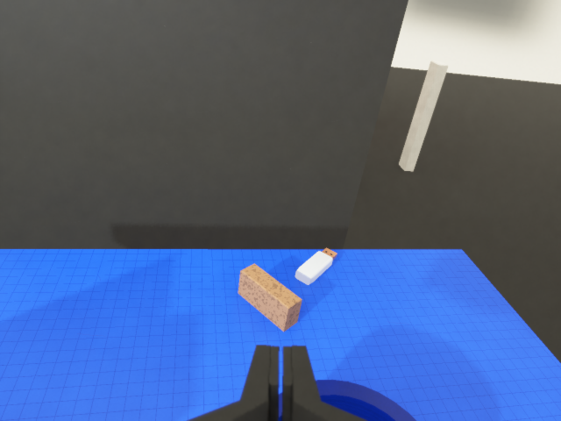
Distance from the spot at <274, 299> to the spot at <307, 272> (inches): 2.3
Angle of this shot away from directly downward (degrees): 59
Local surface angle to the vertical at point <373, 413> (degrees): 0
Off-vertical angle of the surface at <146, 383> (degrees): 90
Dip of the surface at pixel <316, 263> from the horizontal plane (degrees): 1
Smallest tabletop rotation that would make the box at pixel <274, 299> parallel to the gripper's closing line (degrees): 43
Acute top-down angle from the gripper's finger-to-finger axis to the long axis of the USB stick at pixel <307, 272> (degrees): 55
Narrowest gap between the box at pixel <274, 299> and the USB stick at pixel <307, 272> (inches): 1.4
